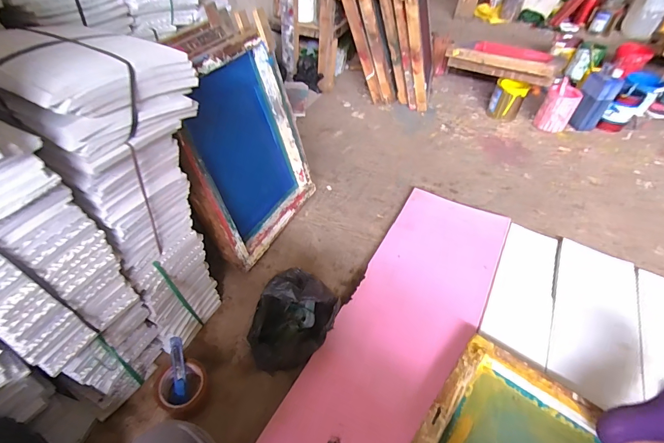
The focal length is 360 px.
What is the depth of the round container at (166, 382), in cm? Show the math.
Opposite edges: (187, 358), (187, 418)
Actual size ~ 11.6 cm
Size in the image = 418 - 358 = 60 px
Depth = focal length * actual size / size in the image = 360 * 11.6 / 60 = 69.6 cm
